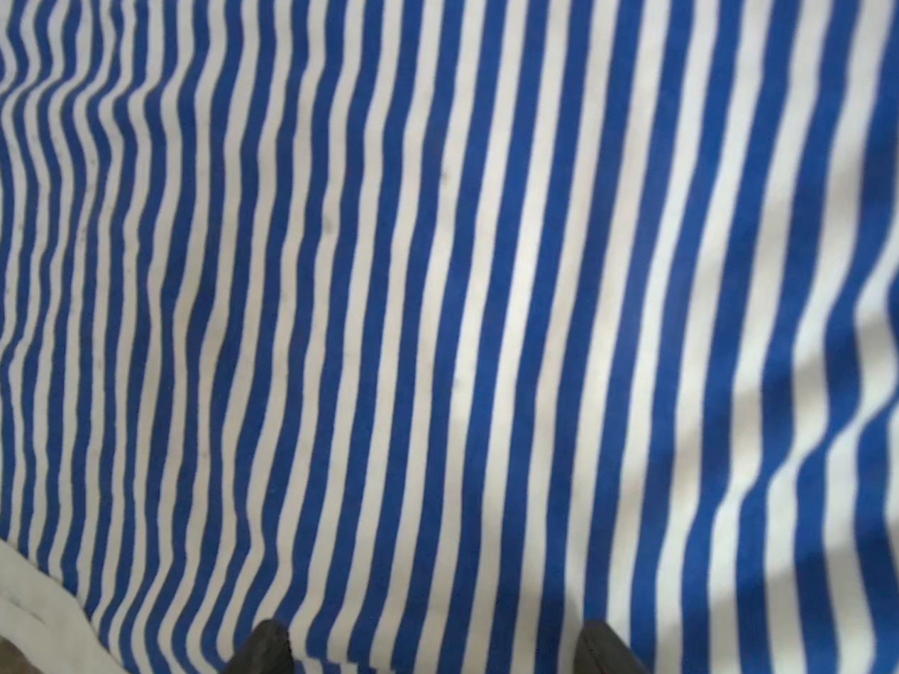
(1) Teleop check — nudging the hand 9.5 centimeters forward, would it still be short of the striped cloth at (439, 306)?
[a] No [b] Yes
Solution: a
